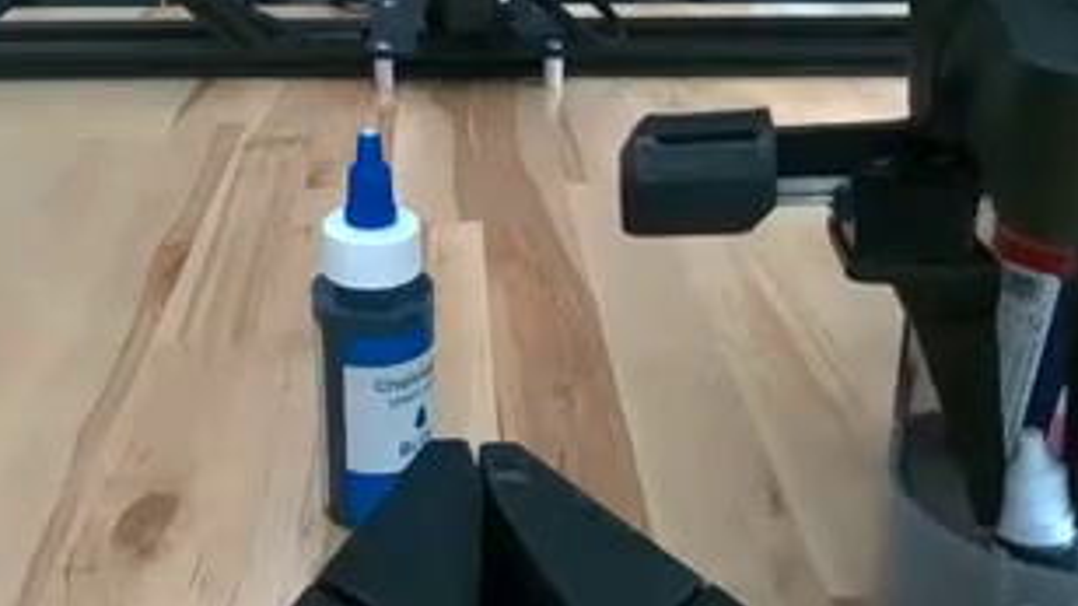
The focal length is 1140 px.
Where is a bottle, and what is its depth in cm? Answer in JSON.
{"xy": [369, 288], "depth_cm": 30.4}
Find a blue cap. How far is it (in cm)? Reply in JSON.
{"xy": [369, 211], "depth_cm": 30.3}
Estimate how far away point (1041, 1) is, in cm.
19.0
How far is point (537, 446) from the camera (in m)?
0.380
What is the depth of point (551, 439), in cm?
38.4
